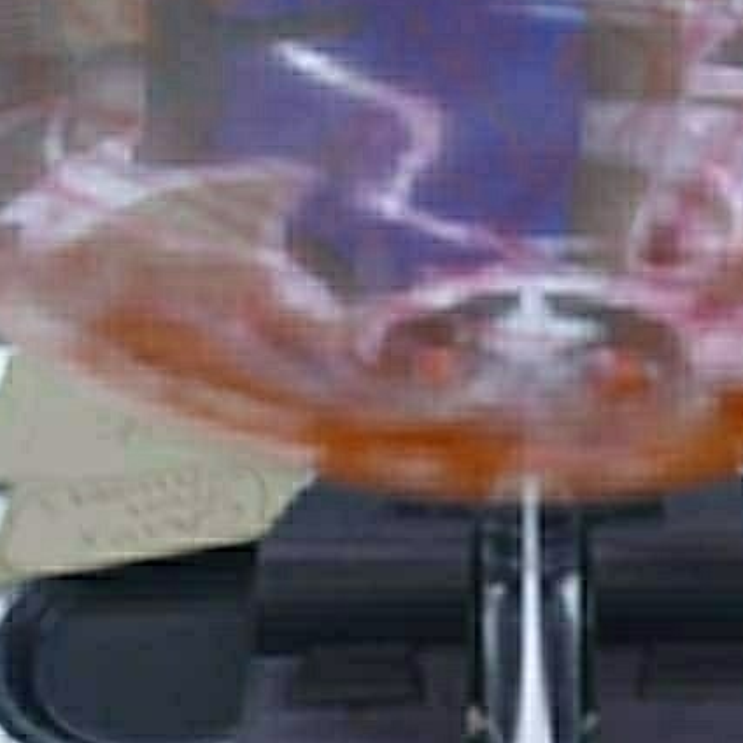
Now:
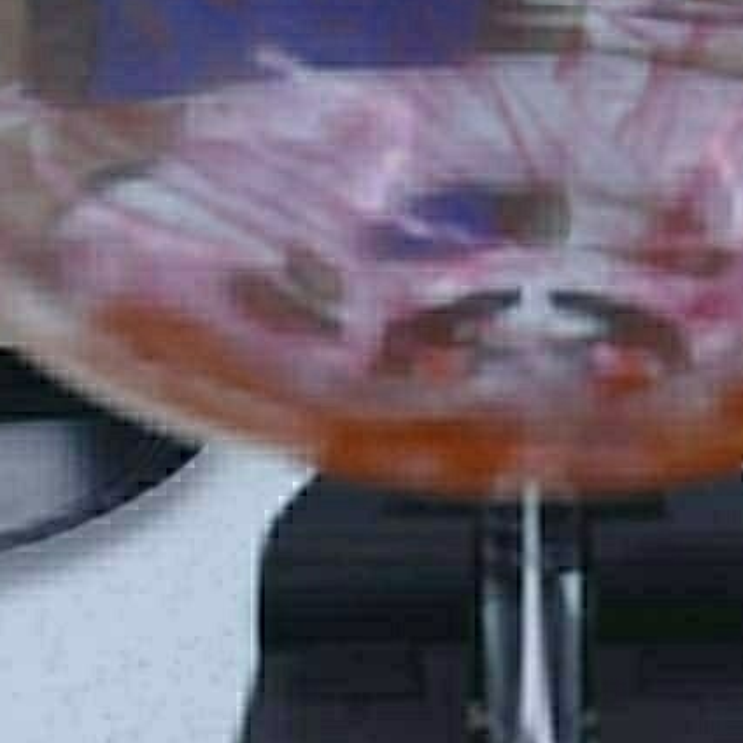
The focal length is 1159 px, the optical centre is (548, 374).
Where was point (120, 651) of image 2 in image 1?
out of view
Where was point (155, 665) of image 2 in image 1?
out of view
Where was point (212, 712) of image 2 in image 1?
out of view
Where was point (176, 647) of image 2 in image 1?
out of view
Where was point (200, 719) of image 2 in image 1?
out of view
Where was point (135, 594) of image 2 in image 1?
out of view
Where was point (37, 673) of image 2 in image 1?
out of view
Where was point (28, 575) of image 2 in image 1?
out of view
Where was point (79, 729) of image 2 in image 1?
out of view
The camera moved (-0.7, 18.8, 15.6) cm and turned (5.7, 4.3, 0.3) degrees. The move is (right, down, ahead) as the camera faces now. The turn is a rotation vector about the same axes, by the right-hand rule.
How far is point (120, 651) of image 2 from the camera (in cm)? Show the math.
In image 1: out of view, so can't triangulate
Estimated depth: about 34.3 cm
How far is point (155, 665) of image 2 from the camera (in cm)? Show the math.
In image 1: out of view, so can't triangulate
Estimated depth: about 33.7 cm
